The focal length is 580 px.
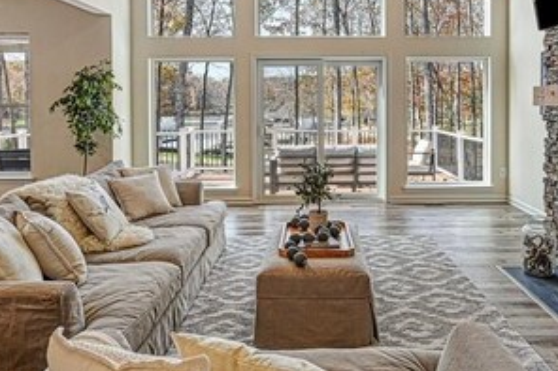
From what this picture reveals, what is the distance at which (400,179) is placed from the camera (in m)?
7.63

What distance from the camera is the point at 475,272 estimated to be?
4754 mm

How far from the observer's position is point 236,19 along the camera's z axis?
7495 mm

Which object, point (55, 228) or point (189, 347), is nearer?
point (189, 347)

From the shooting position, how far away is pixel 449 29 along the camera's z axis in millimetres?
7400

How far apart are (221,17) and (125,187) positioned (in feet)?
12.1

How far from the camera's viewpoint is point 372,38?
7.43 meters

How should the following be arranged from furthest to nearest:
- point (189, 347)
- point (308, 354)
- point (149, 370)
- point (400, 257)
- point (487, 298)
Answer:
point (400, 257) → point (487, 298) → point (308, 354) → point (189, 347) → point (149, 370)

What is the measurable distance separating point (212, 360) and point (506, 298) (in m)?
3.18

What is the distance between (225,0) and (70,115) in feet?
8.05

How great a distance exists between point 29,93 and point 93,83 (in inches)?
47.8

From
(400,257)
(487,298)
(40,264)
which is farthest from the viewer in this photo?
(400,257)

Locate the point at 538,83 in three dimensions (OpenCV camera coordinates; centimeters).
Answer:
(298, -117, 640)

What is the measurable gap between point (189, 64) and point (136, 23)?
858 millimetres

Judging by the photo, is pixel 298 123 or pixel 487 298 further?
pixel 298 123

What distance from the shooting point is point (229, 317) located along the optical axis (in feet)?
12.9

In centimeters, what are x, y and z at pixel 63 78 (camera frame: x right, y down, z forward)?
(-263, -134, 722)

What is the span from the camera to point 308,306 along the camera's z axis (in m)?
3.28

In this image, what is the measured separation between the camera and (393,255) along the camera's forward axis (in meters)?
5.24

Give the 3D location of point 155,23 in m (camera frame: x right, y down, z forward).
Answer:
(-1.62, -2.16, 7.60)

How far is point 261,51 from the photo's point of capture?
24.7 feet

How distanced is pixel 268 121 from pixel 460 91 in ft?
8.56

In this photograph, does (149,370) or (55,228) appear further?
(55,228)
